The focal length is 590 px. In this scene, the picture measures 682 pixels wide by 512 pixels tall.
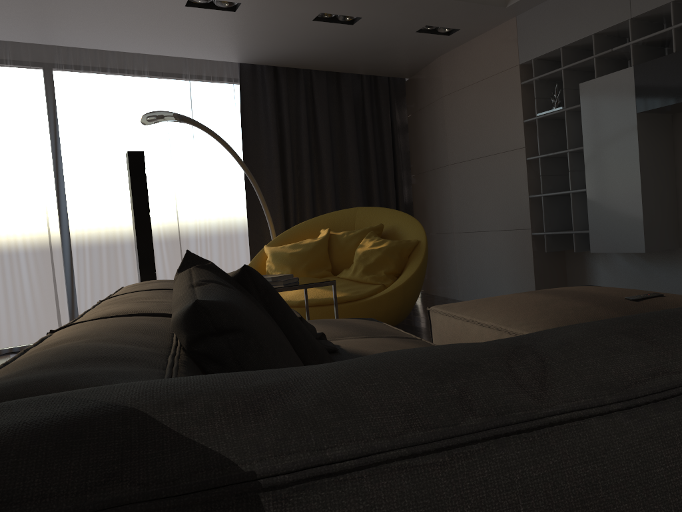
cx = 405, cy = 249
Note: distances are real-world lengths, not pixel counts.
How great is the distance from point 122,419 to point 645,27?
442 cm

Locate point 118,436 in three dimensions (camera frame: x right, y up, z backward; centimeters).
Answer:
(-20, -13, -40)

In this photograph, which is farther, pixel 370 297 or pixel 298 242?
pixel 298 242

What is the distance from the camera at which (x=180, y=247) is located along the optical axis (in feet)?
18.9

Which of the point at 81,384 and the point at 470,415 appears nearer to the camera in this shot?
the point at 470,415

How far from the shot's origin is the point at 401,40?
17.5ft

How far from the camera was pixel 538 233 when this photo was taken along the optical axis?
4958 millimetres

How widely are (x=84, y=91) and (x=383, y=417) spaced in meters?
5.85

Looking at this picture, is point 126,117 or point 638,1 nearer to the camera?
point 638,1

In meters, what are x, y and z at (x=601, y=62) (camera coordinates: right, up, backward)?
(1.44, 1.38, -4.30)

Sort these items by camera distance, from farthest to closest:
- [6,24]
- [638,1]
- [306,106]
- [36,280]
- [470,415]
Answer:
1. [306,106]
2. [36,280]
3. [6,24]
4. [638,1]
5. [470,415]

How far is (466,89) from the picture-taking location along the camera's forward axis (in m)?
5.62

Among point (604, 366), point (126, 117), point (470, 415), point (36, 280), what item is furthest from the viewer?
point (126, 117)

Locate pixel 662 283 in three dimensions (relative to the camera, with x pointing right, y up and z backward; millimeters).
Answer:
(1930, -251, -4401)

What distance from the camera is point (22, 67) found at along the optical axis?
5.03 metres

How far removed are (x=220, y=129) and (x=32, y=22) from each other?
199cm

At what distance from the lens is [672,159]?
166 inches

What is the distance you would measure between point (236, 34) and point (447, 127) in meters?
2.20

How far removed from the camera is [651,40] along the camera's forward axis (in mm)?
3953

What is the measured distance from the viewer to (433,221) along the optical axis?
256 inches

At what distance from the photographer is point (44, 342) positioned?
1057 millimetres

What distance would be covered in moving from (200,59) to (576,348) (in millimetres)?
6116

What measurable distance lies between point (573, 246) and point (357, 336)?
331cm
